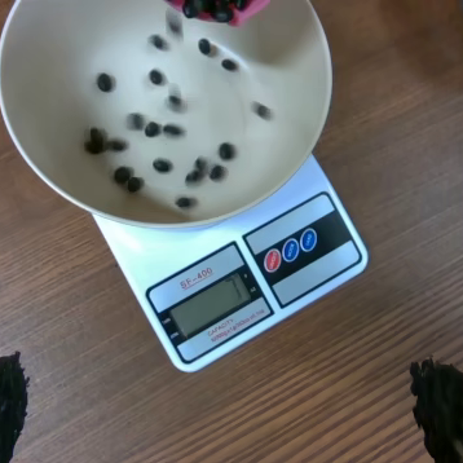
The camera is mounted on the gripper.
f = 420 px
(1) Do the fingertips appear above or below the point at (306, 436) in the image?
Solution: above
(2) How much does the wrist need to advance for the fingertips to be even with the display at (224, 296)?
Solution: 159 millimeters
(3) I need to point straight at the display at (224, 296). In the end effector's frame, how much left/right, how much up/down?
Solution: left by 3 millimeters, down by 86 millimeters
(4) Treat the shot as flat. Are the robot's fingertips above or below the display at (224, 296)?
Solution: below
